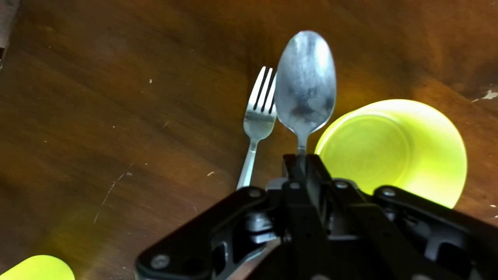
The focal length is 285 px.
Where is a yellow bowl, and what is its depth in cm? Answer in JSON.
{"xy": [439, 155], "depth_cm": 24.4}
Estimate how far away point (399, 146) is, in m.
0.268
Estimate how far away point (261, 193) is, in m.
0.120
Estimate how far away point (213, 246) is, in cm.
9.3
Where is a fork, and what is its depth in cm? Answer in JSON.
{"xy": [258, 124], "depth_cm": 25.7}
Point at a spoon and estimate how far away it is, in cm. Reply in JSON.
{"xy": [307, 82], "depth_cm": 15.6}
